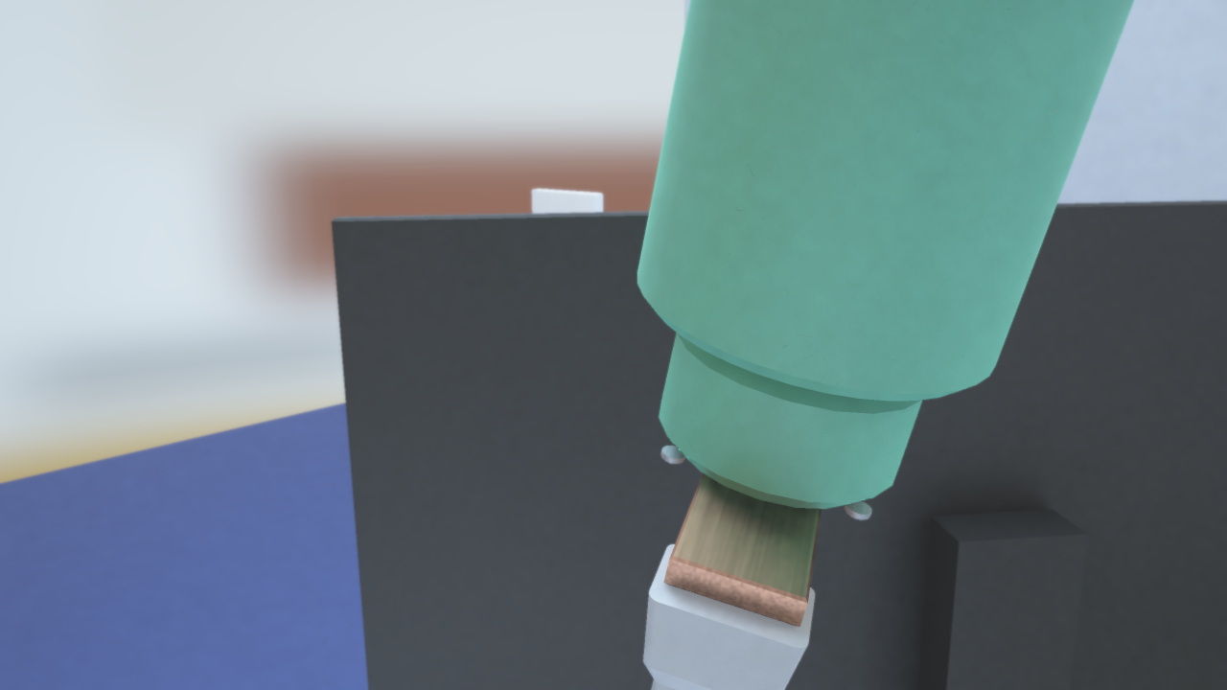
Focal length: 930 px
depth at point (884, 252)	143 mm
point (884, 252) distance from point (343, 447)	4067 mm
distance point (725, 197) to point (823, 437)	46 mm
point (343, 447) z-depth	3999 mm
3D dist point (1127, 398) to point (1150, 148)	3178 mm
point (1150, 148) distance from viewpoint	3074 mm
depth at point (725, 197)	151 mm
point (1167, 338) vs point (823, 437) depth delta	225 mm
